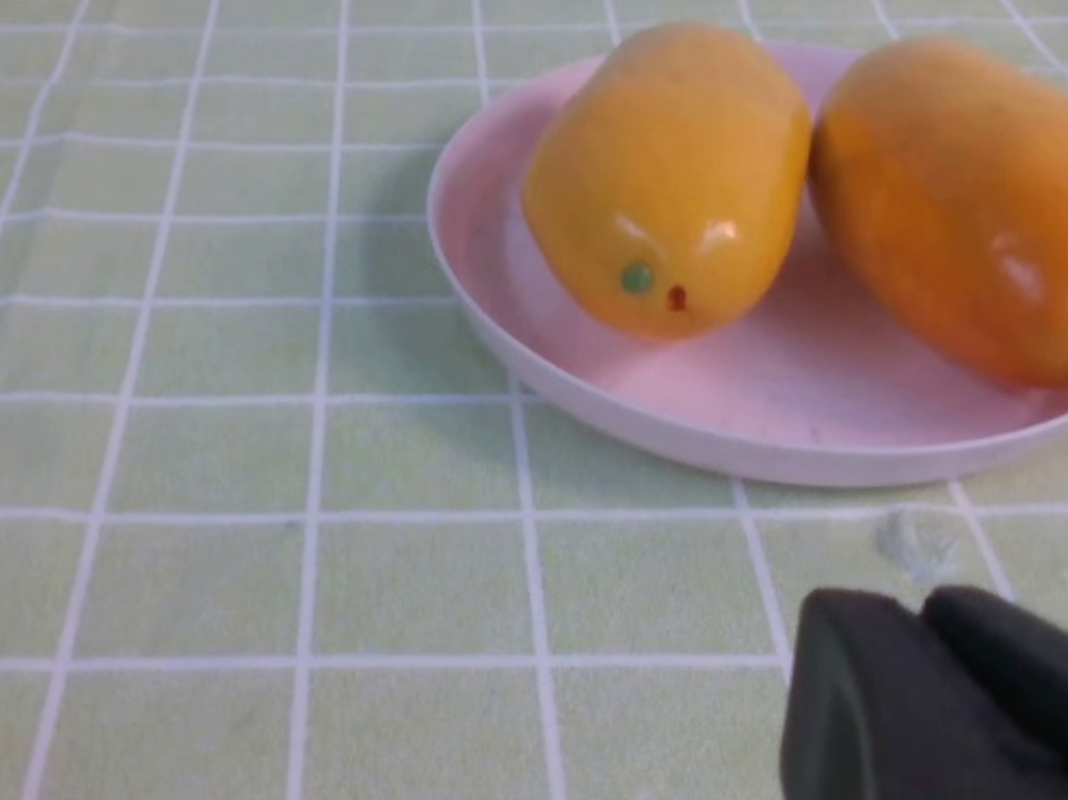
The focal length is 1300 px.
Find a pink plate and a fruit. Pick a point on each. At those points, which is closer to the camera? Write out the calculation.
Pink plate: at (811, 392), depth ≈ 32.0 cm
Fruit: at (662, 187), depth ≈ 29.1 cm
Comparison: 29.1 < 32.0
Closer: fruit
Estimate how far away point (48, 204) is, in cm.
39.1
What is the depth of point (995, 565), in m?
0.280
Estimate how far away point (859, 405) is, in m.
0.316
